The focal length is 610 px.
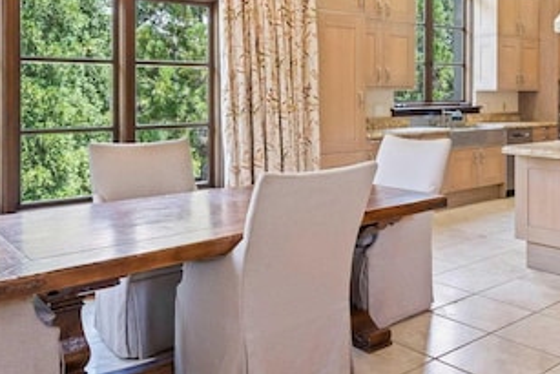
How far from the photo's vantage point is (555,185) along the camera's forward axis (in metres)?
3.83

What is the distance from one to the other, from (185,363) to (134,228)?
23.3 inches

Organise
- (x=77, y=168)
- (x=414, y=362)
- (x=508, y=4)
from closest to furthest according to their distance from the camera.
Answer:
(x=414, y=362) < (x=77, y=168) < (x=508, y=4)

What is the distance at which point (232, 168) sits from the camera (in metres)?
4.51

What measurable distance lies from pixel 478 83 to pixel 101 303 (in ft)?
16.6

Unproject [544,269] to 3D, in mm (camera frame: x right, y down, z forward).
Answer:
(1786, 561, 3998)

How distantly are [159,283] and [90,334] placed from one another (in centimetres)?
66

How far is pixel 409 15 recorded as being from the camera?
5678mm

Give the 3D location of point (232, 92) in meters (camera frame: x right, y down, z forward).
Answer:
(-0.33, -0.69, 4.45)

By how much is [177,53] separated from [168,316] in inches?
86.9

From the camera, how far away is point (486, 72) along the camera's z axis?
6.66 m

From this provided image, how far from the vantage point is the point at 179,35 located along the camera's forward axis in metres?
4.57

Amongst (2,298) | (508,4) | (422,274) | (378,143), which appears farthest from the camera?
(508,4)

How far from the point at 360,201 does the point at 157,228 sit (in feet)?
2.63

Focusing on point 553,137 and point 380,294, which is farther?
point 553,137

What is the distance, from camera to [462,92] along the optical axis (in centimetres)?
694

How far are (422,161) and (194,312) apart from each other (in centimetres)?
158

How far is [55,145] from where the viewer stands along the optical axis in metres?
4.17

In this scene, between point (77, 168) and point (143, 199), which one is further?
point (77, 168)

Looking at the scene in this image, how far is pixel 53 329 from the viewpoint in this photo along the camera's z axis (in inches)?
91.0

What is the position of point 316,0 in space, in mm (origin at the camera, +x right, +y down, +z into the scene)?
(295, -1520, 4869)

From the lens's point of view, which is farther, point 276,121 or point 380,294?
point 276,121

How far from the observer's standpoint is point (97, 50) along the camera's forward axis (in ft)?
14.0
